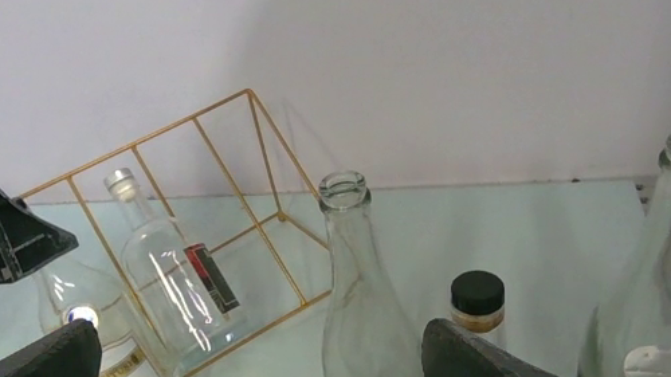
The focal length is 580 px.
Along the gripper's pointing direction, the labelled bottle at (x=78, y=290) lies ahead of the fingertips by 248 millimeters.
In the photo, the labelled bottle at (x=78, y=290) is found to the left of the gripper.
